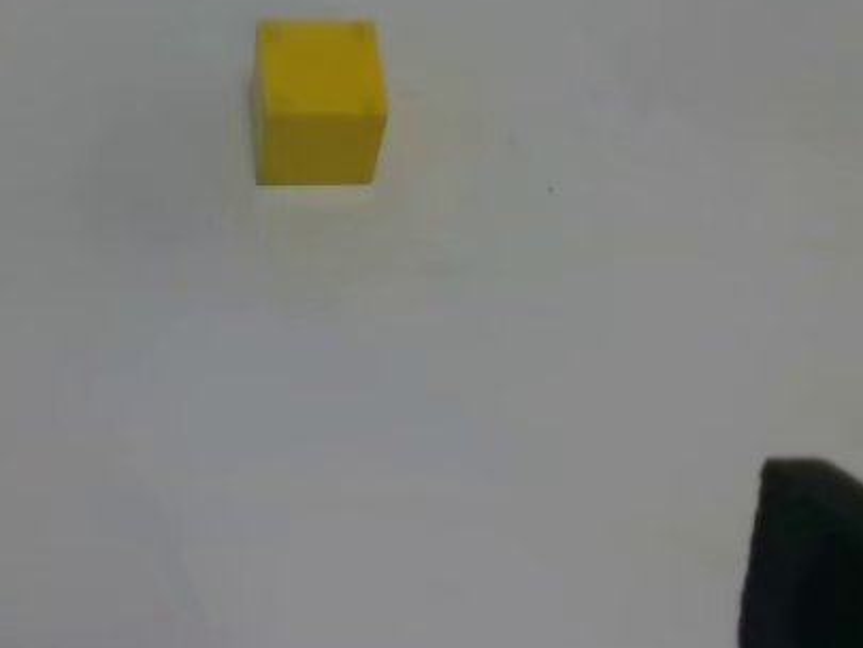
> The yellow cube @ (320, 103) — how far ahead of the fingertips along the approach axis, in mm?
287
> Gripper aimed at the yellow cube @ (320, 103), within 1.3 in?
No
